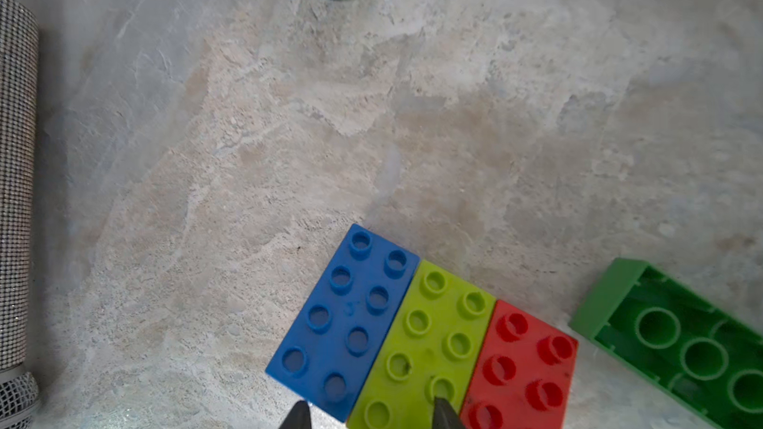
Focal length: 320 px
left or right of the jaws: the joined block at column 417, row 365 I'm going with right.
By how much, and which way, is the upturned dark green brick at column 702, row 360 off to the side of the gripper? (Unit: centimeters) 10.7 centimeters to the right.
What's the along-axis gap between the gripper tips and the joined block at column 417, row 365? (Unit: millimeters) 15 millimeters along the approach axis.
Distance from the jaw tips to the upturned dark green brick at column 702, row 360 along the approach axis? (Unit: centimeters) 1.2 centimeters from the fingertips.
